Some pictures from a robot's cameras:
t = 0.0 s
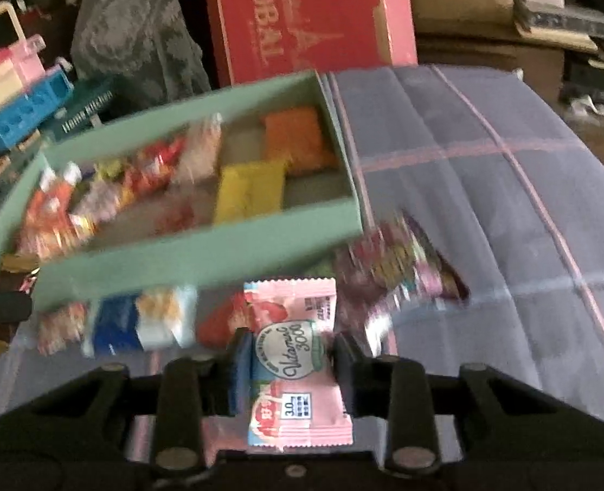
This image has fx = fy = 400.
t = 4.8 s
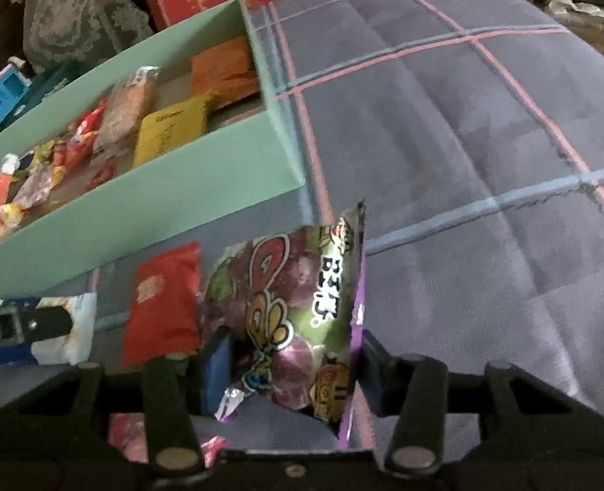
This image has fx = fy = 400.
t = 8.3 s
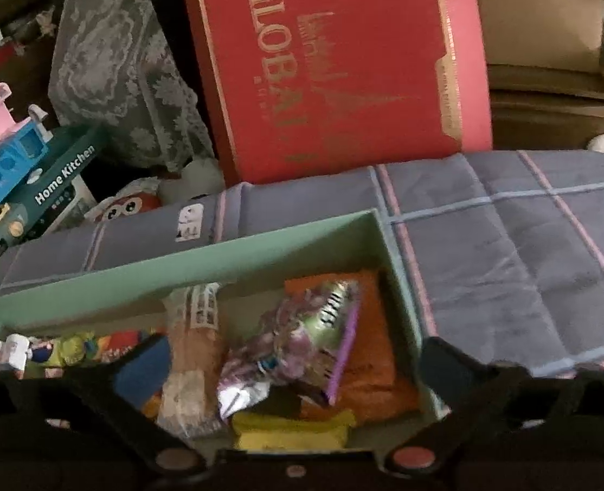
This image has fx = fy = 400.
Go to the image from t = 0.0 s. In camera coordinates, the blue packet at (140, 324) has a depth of 0.28 m.
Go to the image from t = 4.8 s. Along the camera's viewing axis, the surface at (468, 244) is 0.18 m out.
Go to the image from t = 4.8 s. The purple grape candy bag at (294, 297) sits 0.13 m from the camera.
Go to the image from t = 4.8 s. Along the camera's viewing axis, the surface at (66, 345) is 0.21 m out.
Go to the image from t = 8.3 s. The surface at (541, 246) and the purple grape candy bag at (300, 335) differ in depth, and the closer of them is the purple grape candy bag at (300, 335).
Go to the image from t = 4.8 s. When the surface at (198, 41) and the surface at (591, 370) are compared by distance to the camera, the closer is the surface at (591, 370).
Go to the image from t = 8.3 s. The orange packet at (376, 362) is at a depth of 0.22 m.
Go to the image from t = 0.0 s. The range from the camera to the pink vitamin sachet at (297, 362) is 0.13 m.
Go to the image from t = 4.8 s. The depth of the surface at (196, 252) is 0.22 m.
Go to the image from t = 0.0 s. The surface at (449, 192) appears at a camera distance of 0.33 m.
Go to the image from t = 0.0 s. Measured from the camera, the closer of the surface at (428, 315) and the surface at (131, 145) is the surface at (428, 315).
